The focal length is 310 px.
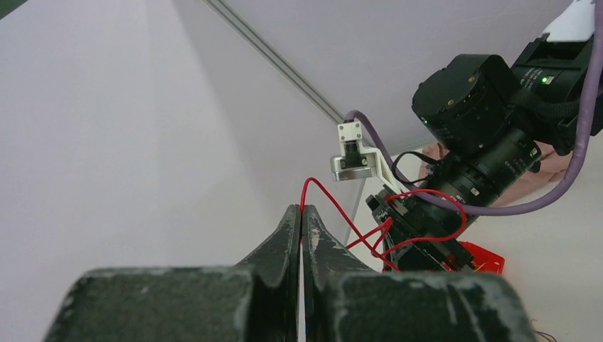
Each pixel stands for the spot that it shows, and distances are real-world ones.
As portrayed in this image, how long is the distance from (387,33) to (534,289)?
629mm

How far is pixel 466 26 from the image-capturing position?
2.252ft

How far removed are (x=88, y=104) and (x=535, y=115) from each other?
0.734 meters

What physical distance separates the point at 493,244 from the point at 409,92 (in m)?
0.464

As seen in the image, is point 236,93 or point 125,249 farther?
point 236,93

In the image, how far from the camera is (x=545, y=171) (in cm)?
60.4

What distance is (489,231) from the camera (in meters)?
0.642

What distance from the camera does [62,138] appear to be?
0.579 m

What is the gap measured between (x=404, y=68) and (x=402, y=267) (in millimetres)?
691

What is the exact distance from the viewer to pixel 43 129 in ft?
1.854

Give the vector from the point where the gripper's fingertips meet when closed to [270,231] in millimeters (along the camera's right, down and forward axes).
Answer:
(-93, 138, 669)

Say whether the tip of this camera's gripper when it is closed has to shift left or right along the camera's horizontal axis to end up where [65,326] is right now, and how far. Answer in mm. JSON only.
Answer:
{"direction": "left", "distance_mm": 22}

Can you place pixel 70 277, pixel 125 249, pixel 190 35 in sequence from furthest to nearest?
pixel 190 35
pixel 125 249
pixel 70 277

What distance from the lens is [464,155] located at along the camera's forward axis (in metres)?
0.260

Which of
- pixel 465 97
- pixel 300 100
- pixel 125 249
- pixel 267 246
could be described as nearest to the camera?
pixel 267 246

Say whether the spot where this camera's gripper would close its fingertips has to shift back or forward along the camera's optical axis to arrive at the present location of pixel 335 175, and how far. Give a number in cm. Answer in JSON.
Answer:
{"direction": "forward", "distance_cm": 12.8}

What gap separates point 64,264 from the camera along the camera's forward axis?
21.38 inches

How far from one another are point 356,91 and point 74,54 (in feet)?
2.330

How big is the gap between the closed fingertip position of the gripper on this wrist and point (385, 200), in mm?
142

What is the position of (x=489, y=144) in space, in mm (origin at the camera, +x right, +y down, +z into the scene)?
(149, -23, 248)

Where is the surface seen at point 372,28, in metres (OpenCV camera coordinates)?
(0.167, -0.358, 0.767)

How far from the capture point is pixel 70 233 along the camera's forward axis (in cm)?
55.7

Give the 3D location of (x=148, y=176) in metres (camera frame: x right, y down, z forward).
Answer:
(-0.341, 0.009, 0.659)

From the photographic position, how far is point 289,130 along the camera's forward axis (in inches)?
36.65

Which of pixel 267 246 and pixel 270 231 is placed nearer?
pixel 267 246

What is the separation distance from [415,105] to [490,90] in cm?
5.4
